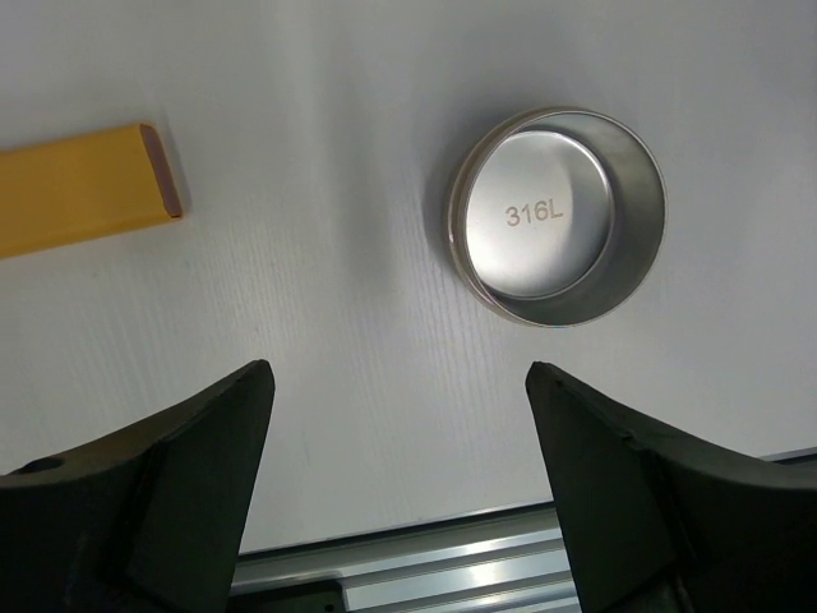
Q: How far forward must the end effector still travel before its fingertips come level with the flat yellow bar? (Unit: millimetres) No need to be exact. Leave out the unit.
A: 123
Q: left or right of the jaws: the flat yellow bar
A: left
